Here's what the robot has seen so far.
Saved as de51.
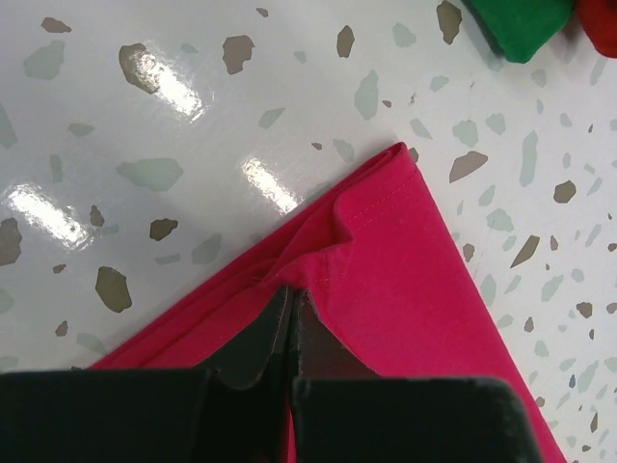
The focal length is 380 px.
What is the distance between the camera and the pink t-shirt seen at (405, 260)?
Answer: The depth is 7.9 inches.
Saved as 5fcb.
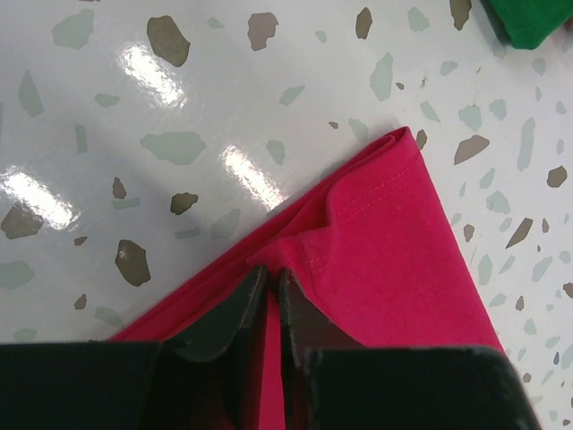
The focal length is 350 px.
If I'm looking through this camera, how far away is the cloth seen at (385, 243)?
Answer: It's 7.2 inches away.
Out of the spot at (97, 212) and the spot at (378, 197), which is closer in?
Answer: I'd say the spot at (97, 212).
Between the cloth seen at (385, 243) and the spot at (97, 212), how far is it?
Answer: Looks like 5.3 inches.
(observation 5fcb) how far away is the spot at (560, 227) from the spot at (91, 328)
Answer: Somewhere around 11.4 inches.
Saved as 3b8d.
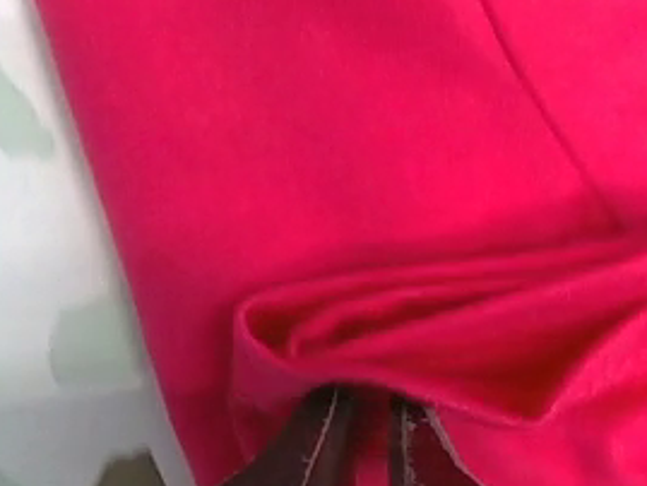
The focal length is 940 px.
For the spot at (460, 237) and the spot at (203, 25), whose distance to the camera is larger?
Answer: Looks like the spot at (460, 237).
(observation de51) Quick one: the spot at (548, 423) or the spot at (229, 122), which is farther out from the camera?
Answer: The farther one is the spot at (548, 423).
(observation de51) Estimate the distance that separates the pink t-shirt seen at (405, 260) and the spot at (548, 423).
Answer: Approximately 7.6 inches.
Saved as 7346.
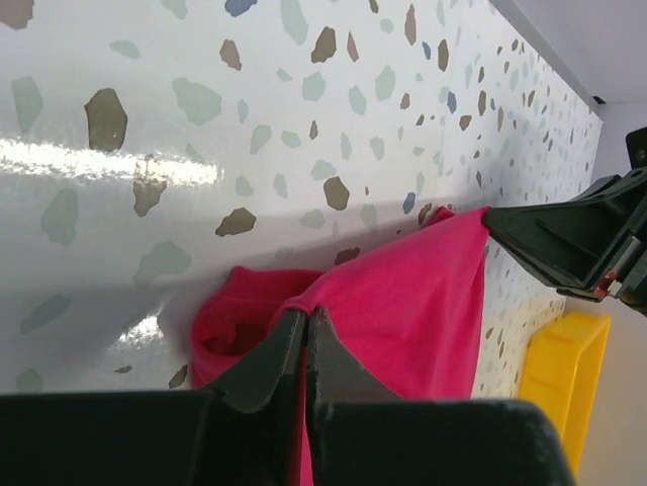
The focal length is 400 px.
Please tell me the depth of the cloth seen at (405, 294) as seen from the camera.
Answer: 8.3 inches, roughly.
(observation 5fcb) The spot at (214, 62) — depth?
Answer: Roughly 5.7 inches.
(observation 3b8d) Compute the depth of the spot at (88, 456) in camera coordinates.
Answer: 5.7 inches, roughly.
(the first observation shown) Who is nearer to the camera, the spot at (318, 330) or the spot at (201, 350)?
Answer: The spot at (318, 330) is in front.
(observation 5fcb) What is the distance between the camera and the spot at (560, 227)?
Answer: Somewhere near 9.4 inches.
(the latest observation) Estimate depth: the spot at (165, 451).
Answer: The camera is 1.2 inches from the spot at (165, 451).
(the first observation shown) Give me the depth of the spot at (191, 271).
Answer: Somewhere near 6.6 inches.
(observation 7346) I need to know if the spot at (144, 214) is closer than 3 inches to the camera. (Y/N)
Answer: N
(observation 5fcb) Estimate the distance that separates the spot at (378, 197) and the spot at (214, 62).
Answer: That's roughly 3.9 inches.
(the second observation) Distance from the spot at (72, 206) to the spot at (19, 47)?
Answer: Approximately 2.3 inches.
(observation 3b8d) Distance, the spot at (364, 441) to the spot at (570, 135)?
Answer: Close to 2.5 inches.
